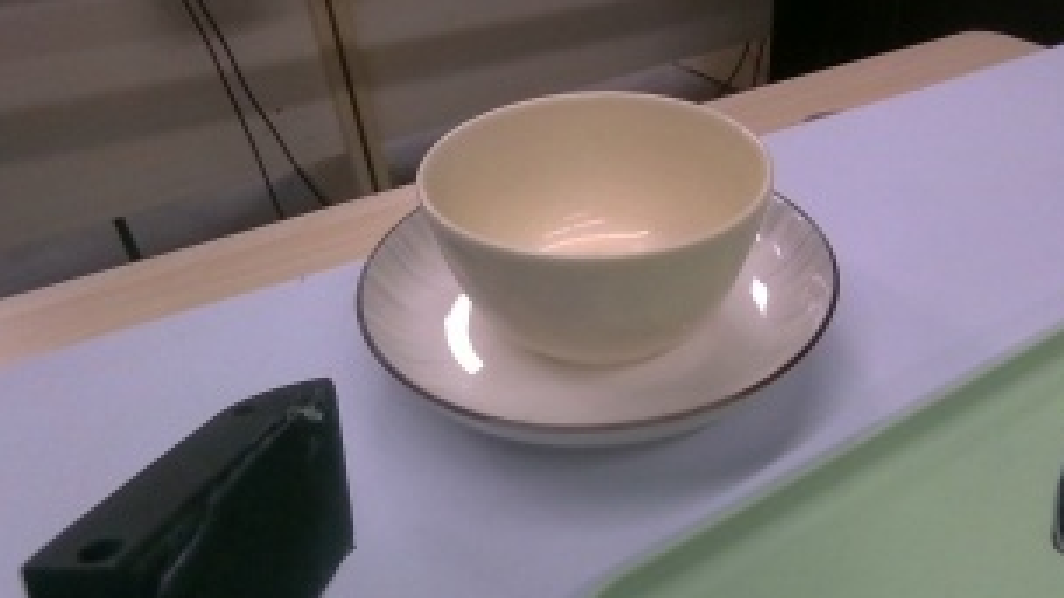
the cream bowl span across: 4 inches
front-most of the cream bowl, the white saucer: the white saucer
